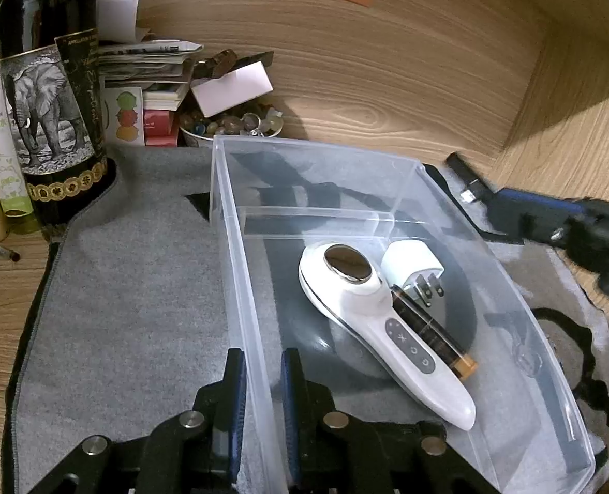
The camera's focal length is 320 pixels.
Seen from the camera, the battery at x=432, y=334 lies at a depth of nineteen centimetres.
The camera depth at the spot at pixel x=25, y=159 is fourteen centimetres.
In camera coordinates, the grey mat at x=130, y=317 has a depth of seventeen centimetres.
